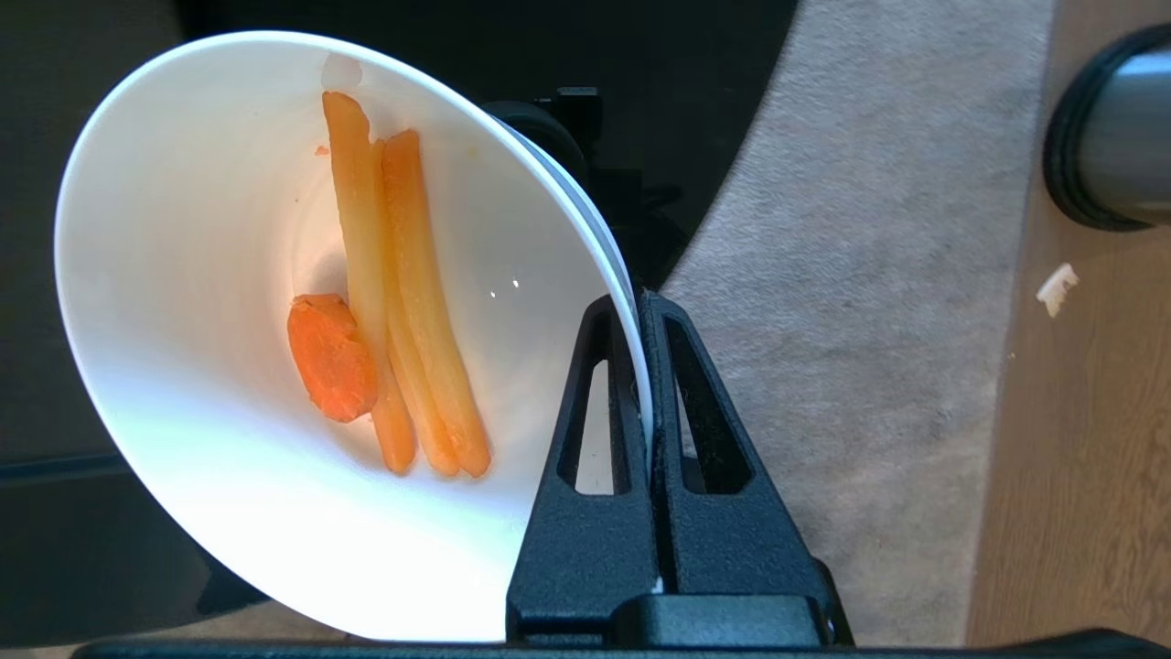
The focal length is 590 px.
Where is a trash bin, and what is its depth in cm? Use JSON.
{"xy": [1117, 128], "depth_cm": 63.2}
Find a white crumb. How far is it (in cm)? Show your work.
Location: (1058, 289)
Edge pixels: (1044, 307), (1071, 266)
Size in pixels = sqrt((1071 - 1044)**2 + (307 - 266)**2) = 49 px
Actual size ~ 6.0 cm
Depth = focal length * actual size / size in pixels = 590 * 6.0 / 49 = 72.2 cm
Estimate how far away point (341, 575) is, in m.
0.143
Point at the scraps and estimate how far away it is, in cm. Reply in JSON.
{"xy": [383, 303], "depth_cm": 13.5}
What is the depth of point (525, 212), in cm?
13.2
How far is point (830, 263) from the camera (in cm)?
73.7
